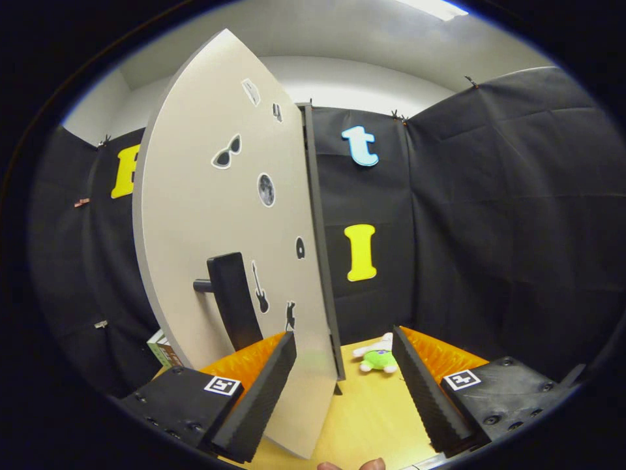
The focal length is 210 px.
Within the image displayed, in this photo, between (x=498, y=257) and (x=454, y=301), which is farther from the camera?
(x=454, y=301)

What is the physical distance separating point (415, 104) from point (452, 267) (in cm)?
138.8

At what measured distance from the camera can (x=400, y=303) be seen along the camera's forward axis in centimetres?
118.7

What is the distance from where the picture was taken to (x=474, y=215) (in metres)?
0.747

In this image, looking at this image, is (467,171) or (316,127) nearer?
(467,171)

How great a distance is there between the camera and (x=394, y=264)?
116.3 centimetres

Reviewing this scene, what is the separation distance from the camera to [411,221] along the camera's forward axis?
118.2 cm

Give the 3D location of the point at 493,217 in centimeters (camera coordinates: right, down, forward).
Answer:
(72.0, -9.2, 63.3)

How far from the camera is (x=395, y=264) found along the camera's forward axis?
116.4 cm

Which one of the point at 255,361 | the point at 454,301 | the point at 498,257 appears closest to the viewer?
the point at 255,361

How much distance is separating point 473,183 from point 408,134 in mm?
669

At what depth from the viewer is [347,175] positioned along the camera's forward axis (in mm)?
1073

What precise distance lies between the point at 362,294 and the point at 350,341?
1.190ft

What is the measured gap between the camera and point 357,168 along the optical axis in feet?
3.564

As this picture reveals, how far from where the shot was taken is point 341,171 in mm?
1063

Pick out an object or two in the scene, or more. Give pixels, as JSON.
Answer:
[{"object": "black bar handle", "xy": [235, 300]}, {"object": "light wooden bench", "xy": [368, 418]}, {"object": "tall pale grey cabinet door", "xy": [212, 215]}]

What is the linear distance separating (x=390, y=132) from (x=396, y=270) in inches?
39.28

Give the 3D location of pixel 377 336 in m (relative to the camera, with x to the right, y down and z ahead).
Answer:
(0.386, 0.732, 1.158)
